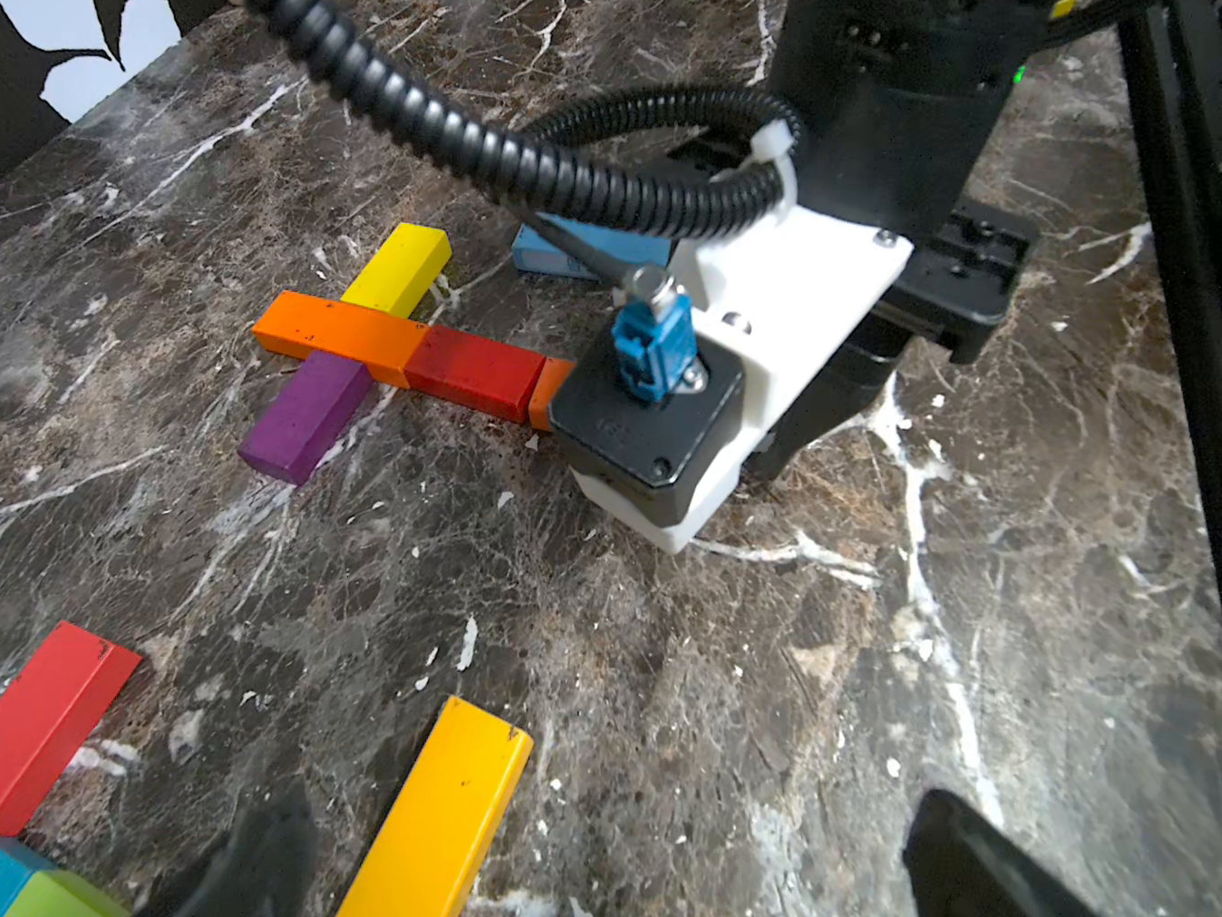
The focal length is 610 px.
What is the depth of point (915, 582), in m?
0.22
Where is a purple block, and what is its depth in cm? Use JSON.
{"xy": [307, 418], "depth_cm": 27.0}
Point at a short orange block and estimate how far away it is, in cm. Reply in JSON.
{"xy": [307, 324], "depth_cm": 30.1}
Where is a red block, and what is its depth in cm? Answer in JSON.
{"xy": [17, 751], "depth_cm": 20.4}
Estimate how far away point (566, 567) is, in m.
0.24
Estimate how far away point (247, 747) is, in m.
0.21
